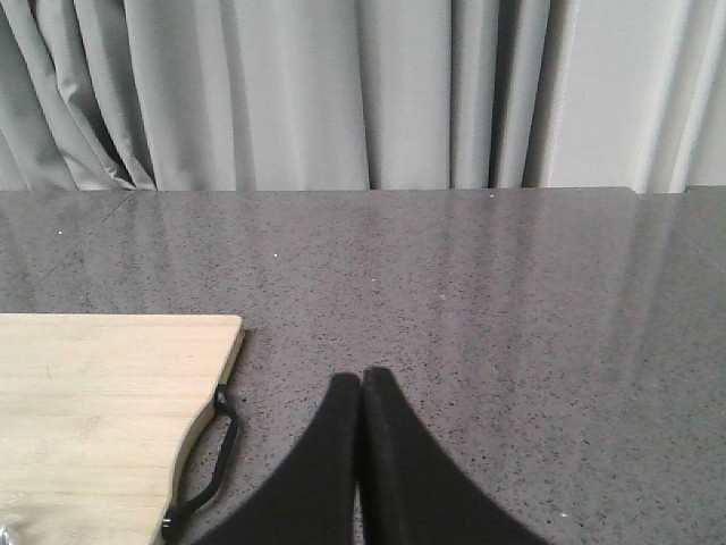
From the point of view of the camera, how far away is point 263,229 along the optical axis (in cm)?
64.9

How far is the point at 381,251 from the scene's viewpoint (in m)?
0.599

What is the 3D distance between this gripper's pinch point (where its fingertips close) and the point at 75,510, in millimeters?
263

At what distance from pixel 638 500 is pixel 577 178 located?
508mm

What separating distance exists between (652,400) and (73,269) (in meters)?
0.540

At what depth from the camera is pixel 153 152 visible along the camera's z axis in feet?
2.404

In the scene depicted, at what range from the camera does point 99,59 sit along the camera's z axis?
665 millimetres

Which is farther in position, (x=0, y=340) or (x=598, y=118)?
(x=598, y=118)

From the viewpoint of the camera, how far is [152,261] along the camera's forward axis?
1.923ft

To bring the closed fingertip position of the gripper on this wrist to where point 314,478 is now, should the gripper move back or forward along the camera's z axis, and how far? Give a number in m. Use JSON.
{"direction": "back", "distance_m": 0.042}

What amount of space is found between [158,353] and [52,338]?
0.092 m

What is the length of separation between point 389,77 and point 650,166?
353 millimetres

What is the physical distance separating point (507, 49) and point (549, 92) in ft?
0.252

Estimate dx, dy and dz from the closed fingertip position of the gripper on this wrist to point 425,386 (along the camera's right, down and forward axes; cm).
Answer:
(4.3, 6.1, 29.2)

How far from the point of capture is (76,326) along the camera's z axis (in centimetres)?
45.3

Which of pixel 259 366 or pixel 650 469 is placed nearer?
pixel 650 469

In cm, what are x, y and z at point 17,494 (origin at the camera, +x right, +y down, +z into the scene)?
(-19.5, 13.0, 31.1)

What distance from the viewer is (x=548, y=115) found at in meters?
0.717

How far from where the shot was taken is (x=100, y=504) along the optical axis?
0.997ft

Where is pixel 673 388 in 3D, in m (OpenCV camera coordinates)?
(0.220, 0.092, 0.404)

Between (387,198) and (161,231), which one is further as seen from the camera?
(387,198)

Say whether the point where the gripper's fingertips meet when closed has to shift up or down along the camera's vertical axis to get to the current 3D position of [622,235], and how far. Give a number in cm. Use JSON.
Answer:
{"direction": "up", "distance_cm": 6.0}

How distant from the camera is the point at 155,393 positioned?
0.382m

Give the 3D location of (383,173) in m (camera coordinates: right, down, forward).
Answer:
(0.023, -0.120, 0.762)

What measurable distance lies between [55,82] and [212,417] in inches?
20.47

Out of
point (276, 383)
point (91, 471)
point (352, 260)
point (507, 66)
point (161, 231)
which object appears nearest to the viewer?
point (91, 471)

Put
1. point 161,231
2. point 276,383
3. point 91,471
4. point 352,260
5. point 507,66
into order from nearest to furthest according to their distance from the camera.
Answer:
1. point 91,471
2. point 276,383
3. point 352,260
4. point 161,231
5. point 507,66
